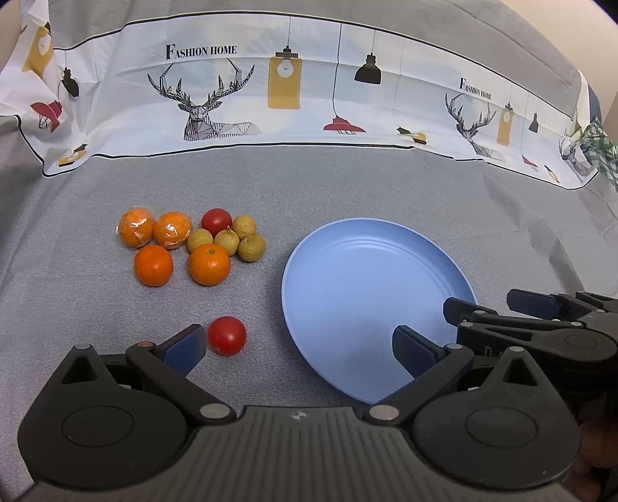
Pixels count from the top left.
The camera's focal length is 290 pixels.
1. Pick the nearer of the point at (x=305, y=124) and the point at (x=480, y=388). Use a full sentence.
Out of the point at (x=305, y=124) and the point at (x=480, y=388), closest to the camera is the point at (x=480, y=388).
2. How far is the point at (x=387, y=89) from where the picture was taken? Use a full sentence.
The camera is separated from the point at (x=387, y=89) by 49.8 cm.
3. Tell me how far into the scene the point at (x=274, y=190) sits, measured from the camera. Use a full sentence.
The depth at the point at (x=274, y=190) is 34.8 cm.
